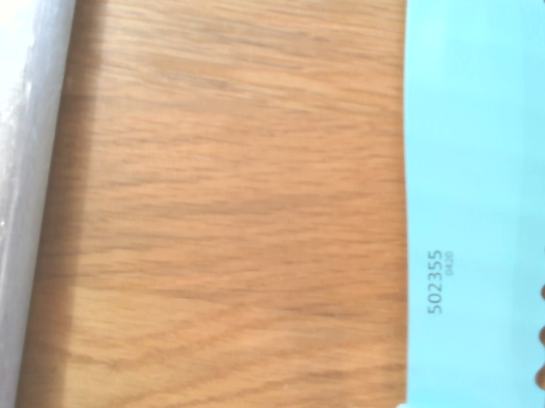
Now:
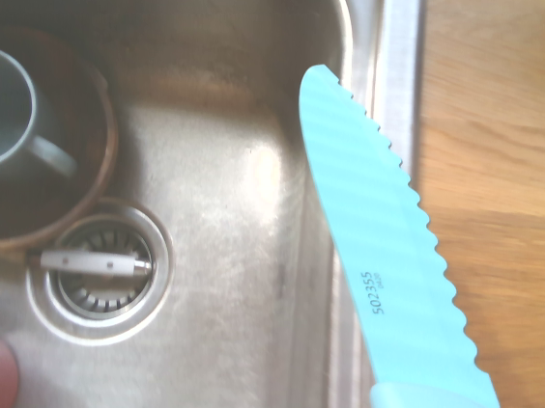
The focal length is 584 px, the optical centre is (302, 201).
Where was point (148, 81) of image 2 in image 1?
out of view
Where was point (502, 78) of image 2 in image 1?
out of view
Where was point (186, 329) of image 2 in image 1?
out of view
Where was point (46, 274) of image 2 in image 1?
out of view
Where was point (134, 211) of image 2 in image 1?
out of view
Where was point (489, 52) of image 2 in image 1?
out of view
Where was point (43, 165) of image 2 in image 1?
out of view
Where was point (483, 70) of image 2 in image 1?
out of view
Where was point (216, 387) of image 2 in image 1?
out of view
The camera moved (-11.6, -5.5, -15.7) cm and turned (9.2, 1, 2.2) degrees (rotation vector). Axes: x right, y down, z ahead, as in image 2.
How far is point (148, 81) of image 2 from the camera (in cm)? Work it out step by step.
In image 1: out of view, so can't triangulate
Estimated depth ≈ 50.5 cm
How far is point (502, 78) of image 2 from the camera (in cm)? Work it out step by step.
In image 1: out of view, so can't triangulate
Estimated depth ≈ 33.3 cm
